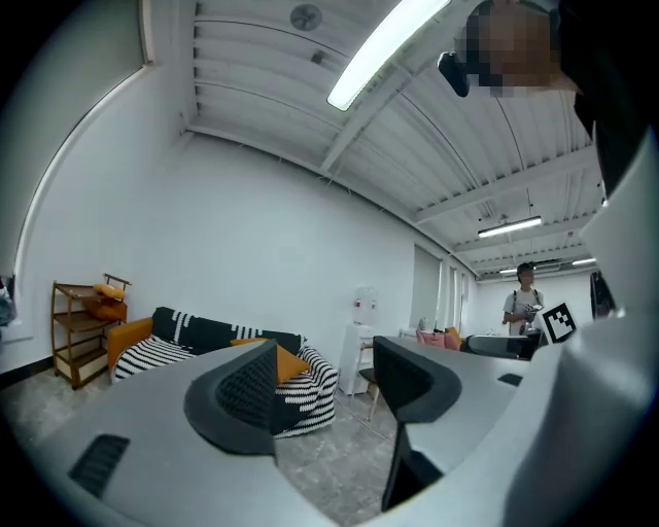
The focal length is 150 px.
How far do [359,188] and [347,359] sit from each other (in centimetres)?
227.1

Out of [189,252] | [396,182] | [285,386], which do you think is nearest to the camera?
[285,386]

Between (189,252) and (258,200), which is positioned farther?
(258,200)

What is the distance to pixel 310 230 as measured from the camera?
1.852m

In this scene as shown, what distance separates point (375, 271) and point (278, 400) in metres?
1.935

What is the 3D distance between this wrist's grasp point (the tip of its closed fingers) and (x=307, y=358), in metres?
1.502

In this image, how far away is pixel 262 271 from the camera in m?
1.538

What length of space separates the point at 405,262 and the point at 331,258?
1501 mm

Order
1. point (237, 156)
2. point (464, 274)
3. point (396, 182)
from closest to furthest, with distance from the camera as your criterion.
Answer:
point (237, 156)
point (396, 182)
point (464, 274)

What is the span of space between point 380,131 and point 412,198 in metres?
1.287

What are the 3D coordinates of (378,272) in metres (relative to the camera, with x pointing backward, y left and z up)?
(-2.260, -0.767, -0.095)

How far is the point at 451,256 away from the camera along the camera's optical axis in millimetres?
3638

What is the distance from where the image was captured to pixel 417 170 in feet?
5.580

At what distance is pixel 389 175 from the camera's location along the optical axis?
1.928 m

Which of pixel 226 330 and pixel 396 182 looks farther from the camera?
pixel 396 182

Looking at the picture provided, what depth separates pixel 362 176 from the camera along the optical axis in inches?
80.77

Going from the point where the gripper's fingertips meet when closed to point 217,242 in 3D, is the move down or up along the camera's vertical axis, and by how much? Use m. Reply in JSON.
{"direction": "up", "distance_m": 0.291}

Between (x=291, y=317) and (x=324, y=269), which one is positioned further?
(x=324, y=269)

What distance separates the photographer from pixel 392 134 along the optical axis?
132.0cm

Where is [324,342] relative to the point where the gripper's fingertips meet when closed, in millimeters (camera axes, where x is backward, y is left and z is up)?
(-1626, 35, -854)

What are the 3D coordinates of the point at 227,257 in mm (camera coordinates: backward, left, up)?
(-1395, 997, 81)

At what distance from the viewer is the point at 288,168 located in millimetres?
1828

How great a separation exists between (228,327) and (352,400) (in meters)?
1.498

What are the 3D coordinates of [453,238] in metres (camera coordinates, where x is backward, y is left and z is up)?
(-3.087, -3.016, 0.662)

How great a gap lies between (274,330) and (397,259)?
2.167 meters

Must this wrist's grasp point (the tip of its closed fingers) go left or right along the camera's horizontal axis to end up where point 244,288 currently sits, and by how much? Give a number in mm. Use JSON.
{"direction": "left", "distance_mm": 829}

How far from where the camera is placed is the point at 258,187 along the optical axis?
1.621 meters
